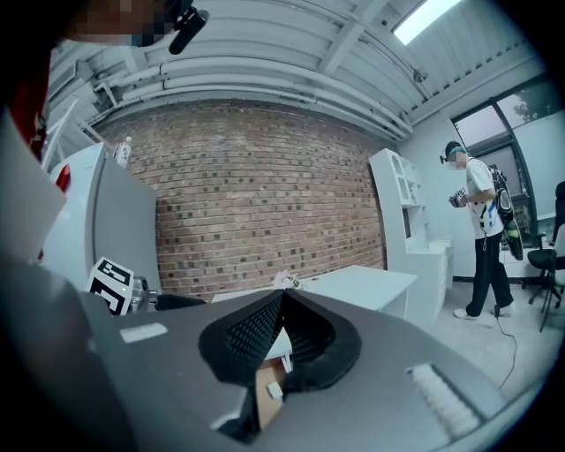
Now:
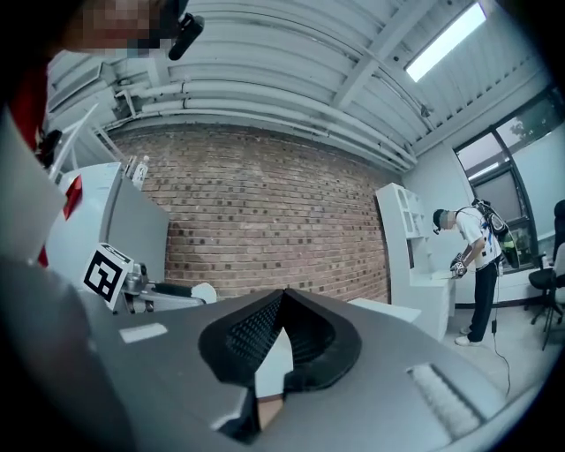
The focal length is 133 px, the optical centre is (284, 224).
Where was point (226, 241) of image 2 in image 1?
[213, 212]
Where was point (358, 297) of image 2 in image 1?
[353, 264]
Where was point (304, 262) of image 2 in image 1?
[294, 229]
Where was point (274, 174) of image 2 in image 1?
[260, 142]
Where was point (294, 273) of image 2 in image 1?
[284, 239]
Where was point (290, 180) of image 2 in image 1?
[277, 147]
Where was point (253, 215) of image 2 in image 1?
[239, 184]
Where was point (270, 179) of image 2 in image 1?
[255, 148]
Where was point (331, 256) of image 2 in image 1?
[322, 222]
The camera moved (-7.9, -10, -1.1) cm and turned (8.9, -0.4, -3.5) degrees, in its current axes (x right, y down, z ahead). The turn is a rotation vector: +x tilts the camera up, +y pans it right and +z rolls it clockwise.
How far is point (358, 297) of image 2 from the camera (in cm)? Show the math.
Same point in image 1: (353, 264)
Lens distortion: too large to triangulate
Depth ≈ 109.3 cm
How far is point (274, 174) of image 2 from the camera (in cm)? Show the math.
Same point in image 1: (260, 142)
Lens distortion: too large to triangulate
Depth ≈ 114.3 cm
